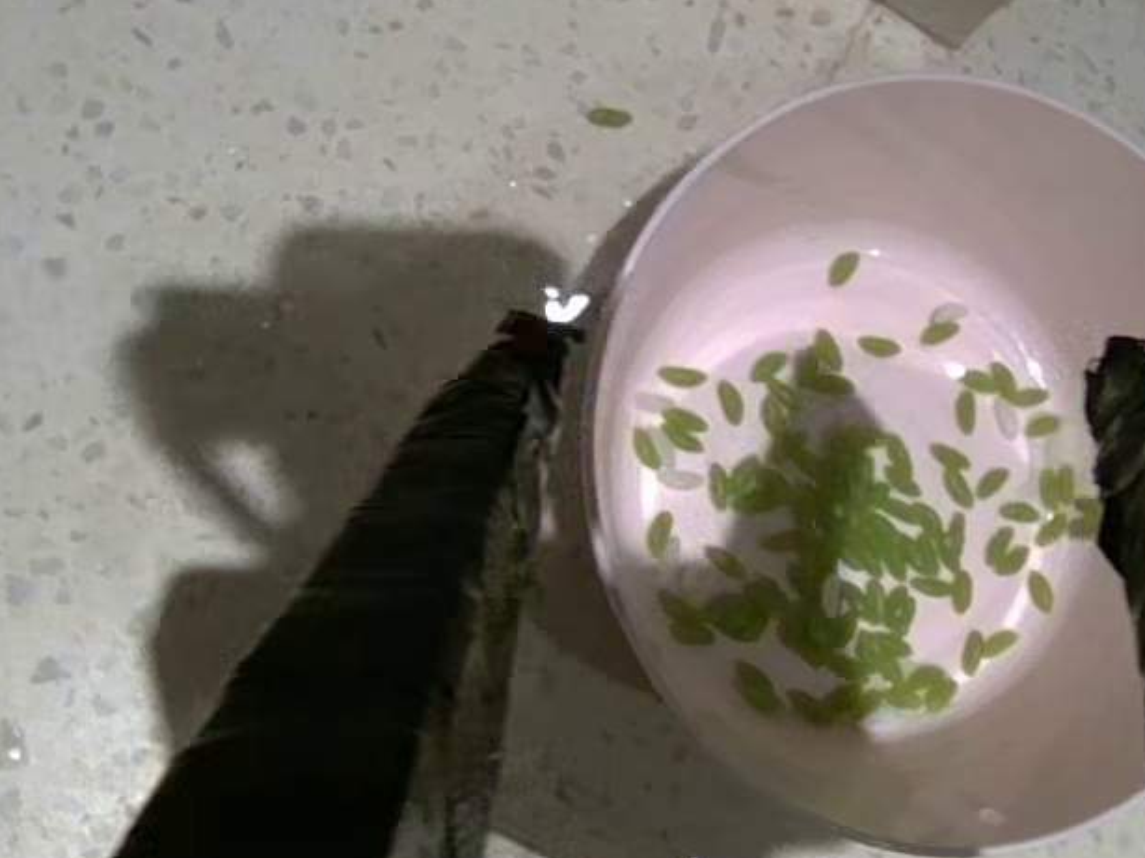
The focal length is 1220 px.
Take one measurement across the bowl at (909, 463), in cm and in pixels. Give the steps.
Physical span ≈ 12.5 cm
Opposite edges: (774, 793), (1057, 105)
Span in pixels = √((1057 - 774)² + (793 - 105)²) = 744 px
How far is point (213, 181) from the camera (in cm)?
21.1
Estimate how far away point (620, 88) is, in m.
0.236
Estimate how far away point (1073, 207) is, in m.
0.221
